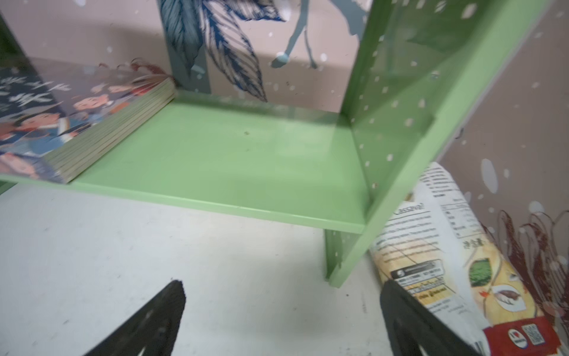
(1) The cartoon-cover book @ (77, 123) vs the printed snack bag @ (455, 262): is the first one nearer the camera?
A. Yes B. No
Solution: A
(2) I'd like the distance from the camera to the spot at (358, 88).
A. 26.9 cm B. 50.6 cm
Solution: A
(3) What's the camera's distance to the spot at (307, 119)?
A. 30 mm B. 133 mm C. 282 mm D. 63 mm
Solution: C
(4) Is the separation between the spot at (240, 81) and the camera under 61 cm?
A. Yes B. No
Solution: A
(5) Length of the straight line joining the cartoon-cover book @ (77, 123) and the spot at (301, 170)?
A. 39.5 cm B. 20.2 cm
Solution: B
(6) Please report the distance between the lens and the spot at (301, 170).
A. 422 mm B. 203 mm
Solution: B
